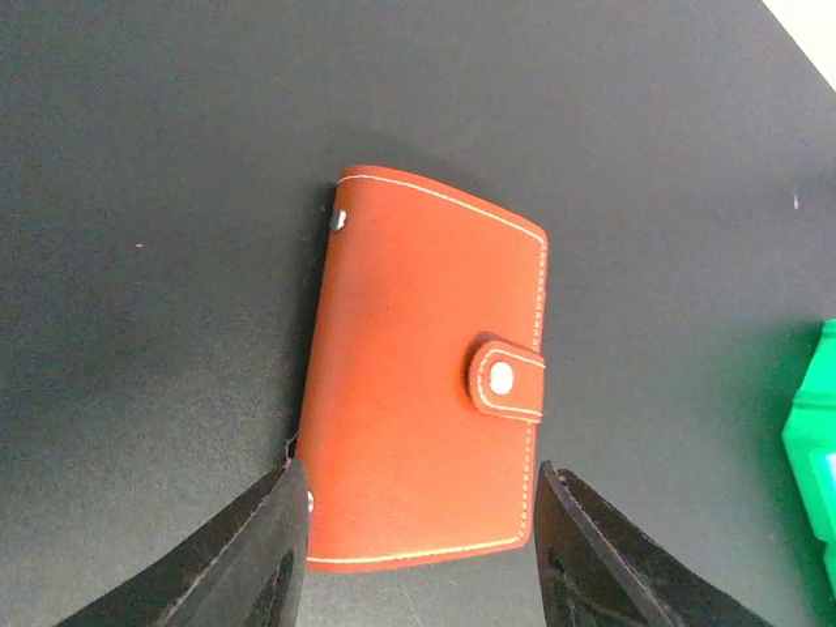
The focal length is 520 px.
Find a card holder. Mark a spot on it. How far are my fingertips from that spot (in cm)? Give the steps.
Where the fingertips would meet: pixel (422, 494), depth ≈ 9.6 cm
Card holder: pixel (422, 408), depth ≈ 14.1 cm
Forward = object depth - fingertip depth = 14.1 - 9.6 = 4.5 cm
Right of the fingertips ≈ 0.0 cm
Down from the fingertips ≈ -0.8 cm
Straight-line distance = √(forward² + right² + down²) = √(4.5² + 0.0² + (-0.8)²) = 4.6 cm
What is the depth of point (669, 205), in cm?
27.2
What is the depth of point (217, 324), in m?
0.128
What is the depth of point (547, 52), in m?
0.216
